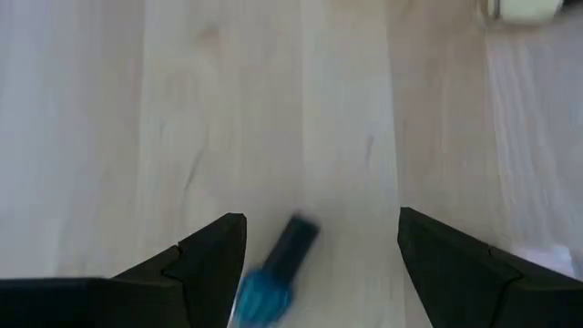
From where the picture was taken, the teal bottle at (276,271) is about 0.143m away.
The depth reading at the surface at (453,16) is 0.151m.
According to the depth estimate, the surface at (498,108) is 0.143m from the camera.
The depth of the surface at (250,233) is 0.154m.
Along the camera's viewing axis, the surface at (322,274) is 0.147m out.
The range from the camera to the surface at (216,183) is 0.159m.
